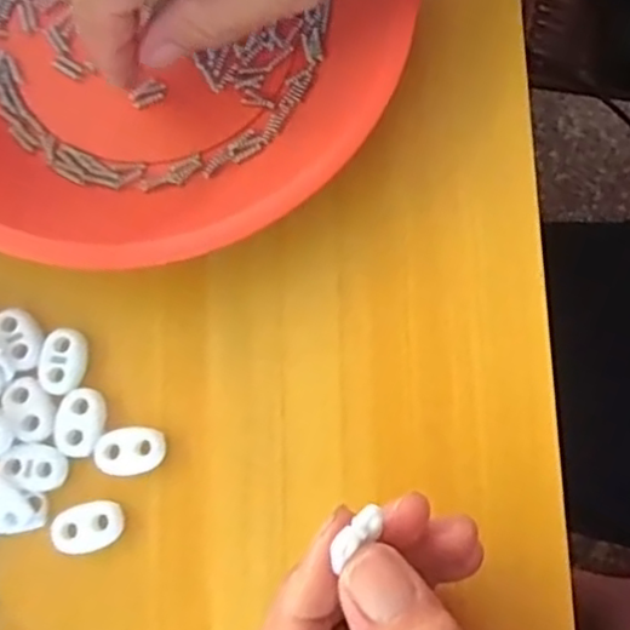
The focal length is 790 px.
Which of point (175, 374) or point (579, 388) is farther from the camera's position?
point (579, 388)

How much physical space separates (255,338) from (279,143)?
7.2 cm

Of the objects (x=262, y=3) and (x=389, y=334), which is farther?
(x=389, y=334)

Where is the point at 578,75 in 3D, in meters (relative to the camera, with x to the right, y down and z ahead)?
(0.172, -0.156, 0.490)

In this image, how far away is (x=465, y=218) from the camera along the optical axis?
0.28 metres

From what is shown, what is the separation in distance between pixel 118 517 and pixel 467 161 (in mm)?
171

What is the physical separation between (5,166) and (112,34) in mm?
72

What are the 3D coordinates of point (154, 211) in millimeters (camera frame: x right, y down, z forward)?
(-55, -37, 291)

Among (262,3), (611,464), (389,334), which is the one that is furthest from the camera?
(611,464)

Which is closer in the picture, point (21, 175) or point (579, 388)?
point (21, 175)

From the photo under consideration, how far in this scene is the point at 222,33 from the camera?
0.26m

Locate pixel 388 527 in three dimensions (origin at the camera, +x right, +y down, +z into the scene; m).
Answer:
(0.020, 0.056, 0.210)

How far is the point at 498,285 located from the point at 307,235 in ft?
0.23

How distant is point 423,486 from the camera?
0.864ft

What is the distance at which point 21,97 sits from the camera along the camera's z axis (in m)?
0.31

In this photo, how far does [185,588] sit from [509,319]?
5.55 inches

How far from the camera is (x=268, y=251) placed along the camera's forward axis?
0.28 meters

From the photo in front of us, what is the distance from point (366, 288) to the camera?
0.911ft

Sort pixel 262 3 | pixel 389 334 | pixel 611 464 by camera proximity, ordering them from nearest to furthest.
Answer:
pixel 262 3, pixel 389 334, pixel 611 464

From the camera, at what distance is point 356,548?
7.85 inches

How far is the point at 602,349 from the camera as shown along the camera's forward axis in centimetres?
40.1

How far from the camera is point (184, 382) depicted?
0.28m

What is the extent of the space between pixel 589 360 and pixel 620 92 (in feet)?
0.65
